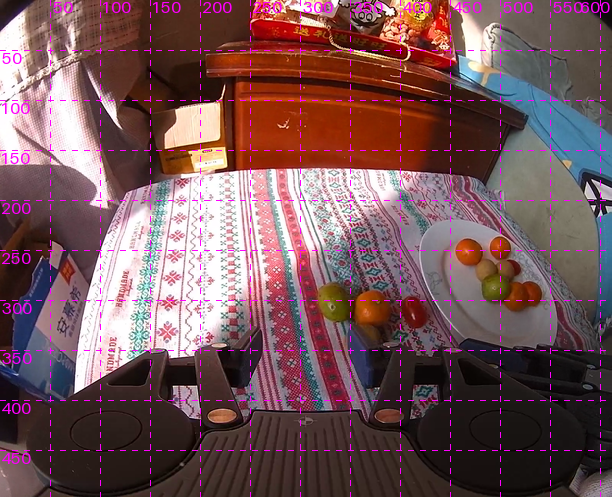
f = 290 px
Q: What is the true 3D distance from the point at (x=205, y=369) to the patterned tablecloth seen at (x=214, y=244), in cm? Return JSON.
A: {"value_cm": 21.2}
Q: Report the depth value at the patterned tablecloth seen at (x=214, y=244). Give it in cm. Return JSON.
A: {"value_cm": 28.0}
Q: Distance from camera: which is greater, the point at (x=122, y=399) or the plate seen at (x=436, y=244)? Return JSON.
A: {"value": "plate seen at (x=436, y=244)"}
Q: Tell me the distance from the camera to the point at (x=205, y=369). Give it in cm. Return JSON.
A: {"value_cm": 8.4}
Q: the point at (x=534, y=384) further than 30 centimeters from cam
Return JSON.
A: {"value": false}
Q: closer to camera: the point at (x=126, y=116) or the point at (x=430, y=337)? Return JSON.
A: {"value": "point at (x=430, y=337)"}
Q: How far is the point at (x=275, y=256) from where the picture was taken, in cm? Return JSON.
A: {"value_cm": 27.4}
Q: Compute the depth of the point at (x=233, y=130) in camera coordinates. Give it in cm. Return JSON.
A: {"value_cm": 33.7}
